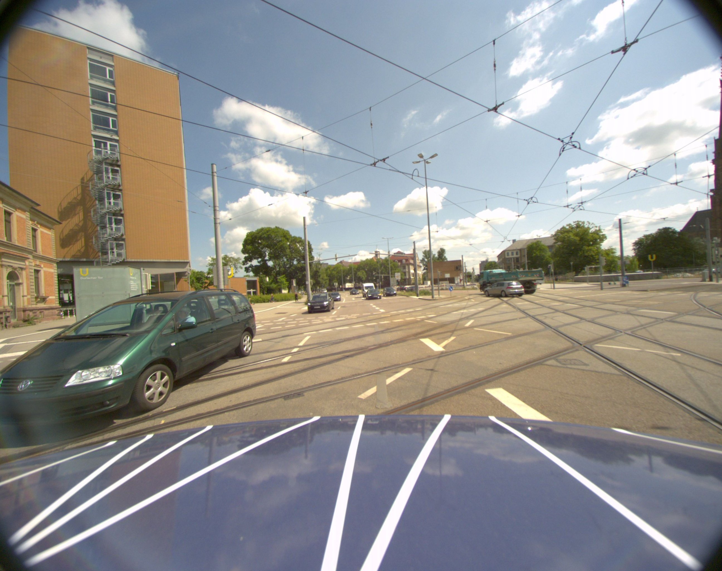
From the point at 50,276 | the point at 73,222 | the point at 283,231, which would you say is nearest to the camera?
the point at 50,276

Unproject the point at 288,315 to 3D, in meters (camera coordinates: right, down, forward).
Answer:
(-6.27, 2.29, 21.47)

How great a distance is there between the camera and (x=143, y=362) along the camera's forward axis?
3.56 meters

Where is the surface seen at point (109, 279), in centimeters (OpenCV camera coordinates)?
(-1794, -63, 1798)

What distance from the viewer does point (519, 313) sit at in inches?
542

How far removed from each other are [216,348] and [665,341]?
10.8 metres

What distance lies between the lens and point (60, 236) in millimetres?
33689

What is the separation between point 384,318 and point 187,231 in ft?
137

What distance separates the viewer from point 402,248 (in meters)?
29.0

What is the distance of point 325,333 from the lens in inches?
398

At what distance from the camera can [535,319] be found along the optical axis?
436 inches

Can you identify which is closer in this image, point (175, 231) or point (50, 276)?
point (50, 276)

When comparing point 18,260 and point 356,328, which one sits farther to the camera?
point 18,260

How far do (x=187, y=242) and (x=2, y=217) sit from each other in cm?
2224

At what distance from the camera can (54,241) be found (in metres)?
27.8

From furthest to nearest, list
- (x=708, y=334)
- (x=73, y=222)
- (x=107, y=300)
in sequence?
(x=73, y=222)
(x=107, y=300)
(x=708, y=334)

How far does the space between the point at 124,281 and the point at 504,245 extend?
32.5 m

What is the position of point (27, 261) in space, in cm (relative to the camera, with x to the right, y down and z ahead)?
(-2849, -230, 2157)

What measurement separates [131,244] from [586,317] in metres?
52.0

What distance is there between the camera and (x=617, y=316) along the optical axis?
1094 centimetres

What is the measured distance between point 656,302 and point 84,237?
60499 millimetres

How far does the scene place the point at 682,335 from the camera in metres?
7.06

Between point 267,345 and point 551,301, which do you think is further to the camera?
point 551,301
